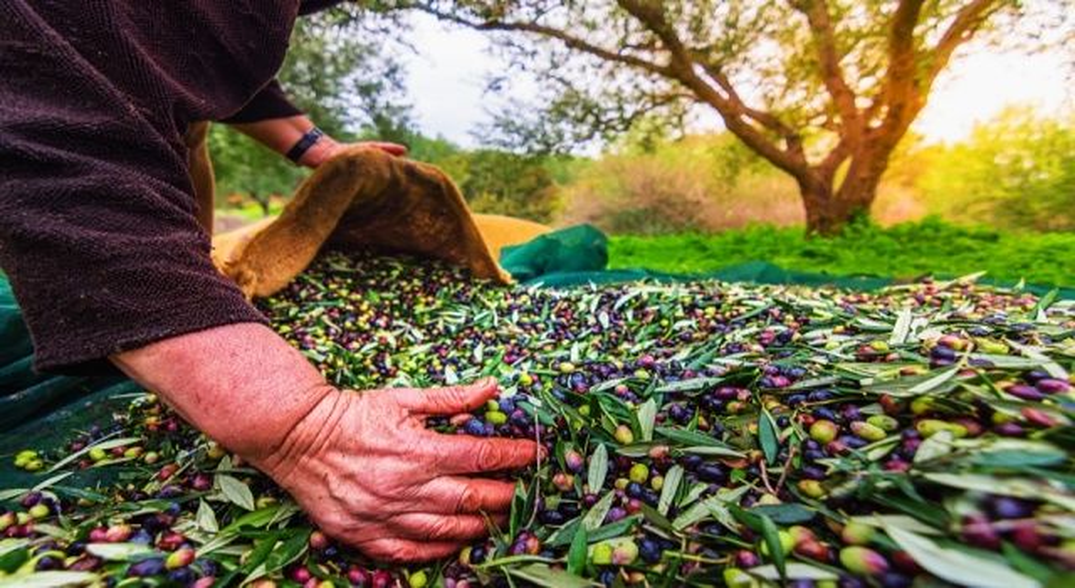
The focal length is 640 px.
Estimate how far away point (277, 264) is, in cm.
100.9
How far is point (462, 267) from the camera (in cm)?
124.0
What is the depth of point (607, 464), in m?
0.524
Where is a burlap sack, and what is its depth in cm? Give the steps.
Location: (368, 224)
Edge pixels: (214, 241), (546, 227)
Apparent span = √((546 − 214)² + (241 − 227)²) = 332 px
Actual span ≈ 58.0 cm
Depth = focal length × actual span ÷ apparent span = 640 × 58.0 ÷ 332 = 111.8 cm
